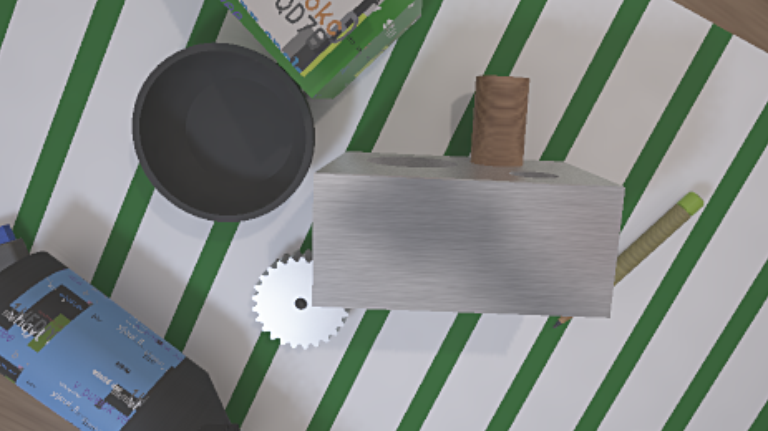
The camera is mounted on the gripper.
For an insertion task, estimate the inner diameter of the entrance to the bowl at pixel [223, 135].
Around 8.1 cm

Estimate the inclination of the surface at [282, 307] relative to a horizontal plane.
Around 0°

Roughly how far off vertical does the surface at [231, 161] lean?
Around 90°

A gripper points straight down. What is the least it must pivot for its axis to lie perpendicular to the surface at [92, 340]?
Around 53°

